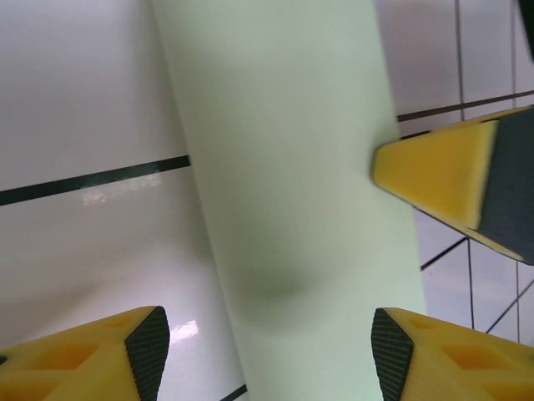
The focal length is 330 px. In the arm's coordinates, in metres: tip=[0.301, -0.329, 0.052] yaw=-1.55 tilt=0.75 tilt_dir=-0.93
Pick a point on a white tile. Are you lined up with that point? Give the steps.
White tile: at (88, 108)
Going straight down, the gripper lands at: (203, 286)
Gap right in the image ~ -0.038 m
Gap up in the image ~ 0.063 m
Image right, in the arm's axes = (cos(yaw), sin(yaw)) = (cos(-1.55), sin(-1.55)) = (0.021, -1.000)
Image up, in the arm's axes = (-sin(yaw), cos(yaw)) = (1.000, 0.021)
Move = gap right * image right + gap up * image up = -0.038 * (0.021, -1.000) + 0.063 * (1.000, 0.021) = (0.062, 0.039) m
New position = tip + move = (0.301, -0.329) + (0.062, 0.039) = (0.363, -0.290) m
Distance to move = sqrt(0.062**2 + 0.039**2) = 0.073 m
Lined up (within 0.02 m)? 0.073 >= 0.02, so no
